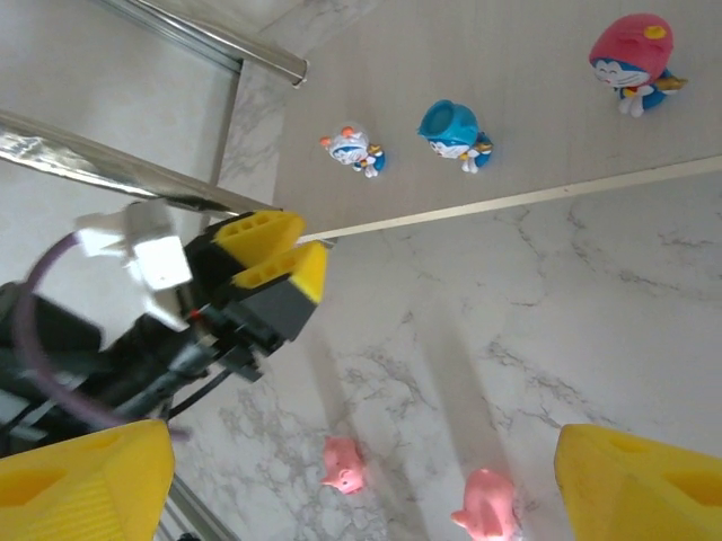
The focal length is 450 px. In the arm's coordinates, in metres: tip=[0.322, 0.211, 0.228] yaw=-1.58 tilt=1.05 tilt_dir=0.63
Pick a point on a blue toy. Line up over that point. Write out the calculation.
Blue toy: pixel (449, 126)
Spot straight below the gripper: (658, 435)
Error right in the image ~ -0.038 m
Error up in the image ~ 0.155 m
Image right, in the arm's axes = (cos(yaw), sin(yaw)) = (cos(-1.58), sin(-1.58)) = (-0.009, -1.000)
Image up, in the arm's axes = (-sin(yaw), cos(yaw)) = (1.000, -0.009)
Move = error right * image right + error up * image up = -0.038 * (-0.009, -1.000) + 0.155 * (1.000, -0.009) = (0.155, 0.037) m
Goal = tip + move = (0.322, 0.211) + (0.155, 0.037) = (0.477, 0.248) m
Length of the move = sqrt(0.155**2 + 0.037**2) = 0.159 m
Lined up before the move (within 0.02 m)? 0.159 >= 0.02, so no
